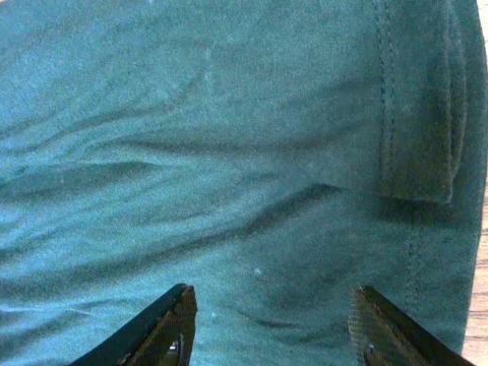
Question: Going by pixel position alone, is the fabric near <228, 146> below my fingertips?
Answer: No

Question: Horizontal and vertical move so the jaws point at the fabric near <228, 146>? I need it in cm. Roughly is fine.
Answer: Left by 2 centimetres, then up by 3 centimetres

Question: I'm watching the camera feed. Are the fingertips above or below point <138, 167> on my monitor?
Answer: Below

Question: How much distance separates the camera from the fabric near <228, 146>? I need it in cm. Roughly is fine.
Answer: 13 centimetres

